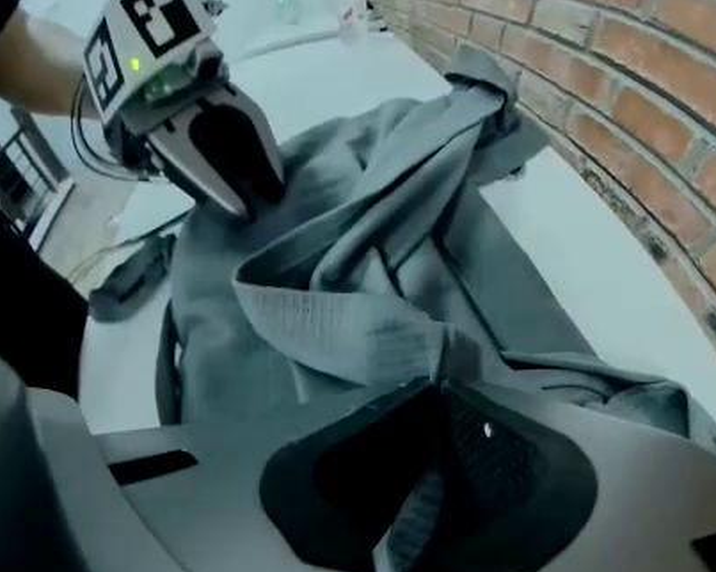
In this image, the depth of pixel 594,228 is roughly 0.19 m.
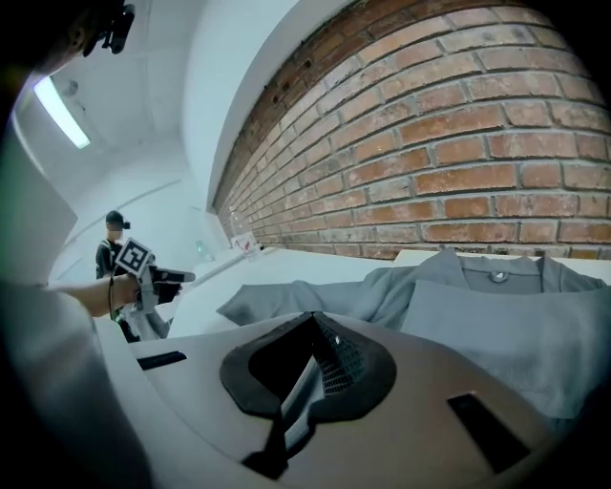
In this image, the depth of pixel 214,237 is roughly 2.24 m.
